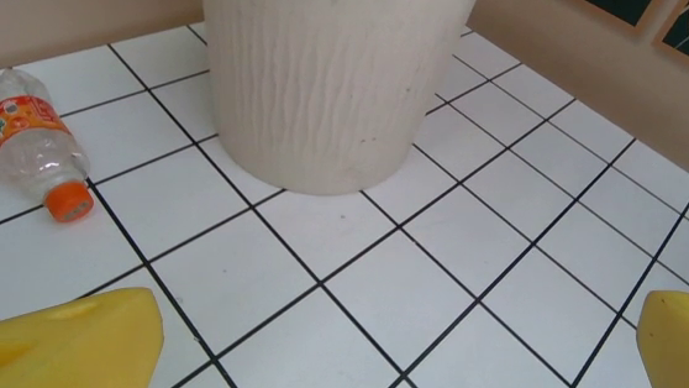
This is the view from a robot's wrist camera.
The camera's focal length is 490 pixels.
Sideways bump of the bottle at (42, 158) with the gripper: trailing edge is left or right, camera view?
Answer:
right
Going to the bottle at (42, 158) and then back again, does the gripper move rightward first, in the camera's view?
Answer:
no
